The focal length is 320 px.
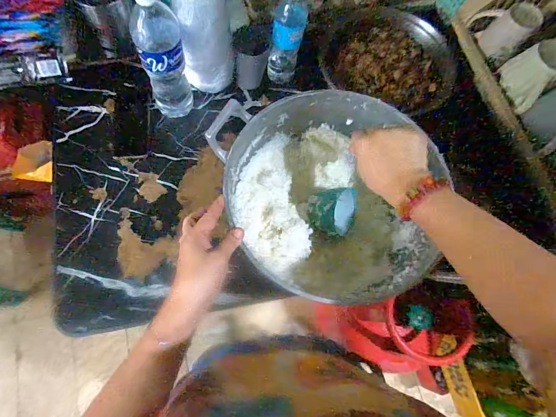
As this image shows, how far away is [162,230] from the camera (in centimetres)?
58.8

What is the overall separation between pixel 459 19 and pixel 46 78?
32.11 inches

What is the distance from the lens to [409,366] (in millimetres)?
1177

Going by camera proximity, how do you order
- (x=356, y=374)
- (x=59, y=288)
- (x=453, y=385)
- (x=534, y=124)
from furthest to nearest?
1. (x=453, y=385)
2. (x=534, y=124)
3. (x=59, y=288)
4. (x=356, y=374)

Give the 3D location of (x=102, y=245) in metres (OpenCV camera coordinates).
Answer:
(-0.332, 0.070, 0.562)

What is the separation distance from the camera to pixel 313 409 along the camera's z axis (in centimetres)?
23.7

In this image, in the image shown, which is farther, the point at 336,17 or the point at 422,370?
the point at 422,370

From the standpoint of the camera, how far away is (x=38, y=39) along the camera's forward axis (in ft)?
1.774

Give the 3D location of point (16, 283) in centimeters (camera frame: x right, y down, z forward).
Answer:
(-95.9, 27.4, 105.7)

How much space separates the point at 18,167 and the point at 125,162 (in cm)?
42.1

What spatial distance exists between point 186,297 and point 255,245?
187 mm

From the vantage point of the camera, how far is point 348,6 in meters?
0.654

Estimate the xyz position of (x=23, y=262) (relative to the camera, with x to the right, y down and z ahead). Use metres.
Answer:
(-0.955, 0.201, 1.081)

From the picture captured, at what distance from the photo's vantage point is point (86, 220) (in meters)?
0.568

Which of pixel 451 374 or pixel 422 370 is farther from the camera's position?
pixel 422 370

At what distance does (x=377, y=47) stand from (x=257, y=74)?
0.258 metres

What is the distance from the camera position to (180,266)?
362 millimetres

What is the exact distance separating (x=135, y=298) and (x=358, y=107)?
492 millimetres

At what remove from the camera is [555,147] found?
0.566m

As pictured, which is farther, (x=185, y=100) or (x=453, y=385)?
(x=453, y=385)

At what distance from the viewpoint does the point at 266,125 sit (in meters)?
0.508

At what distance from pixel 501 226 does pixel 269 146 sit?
1.376ft

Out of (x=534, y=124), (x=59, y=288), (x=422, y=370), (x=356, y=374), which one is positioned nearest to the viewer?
(x=356, y=374)
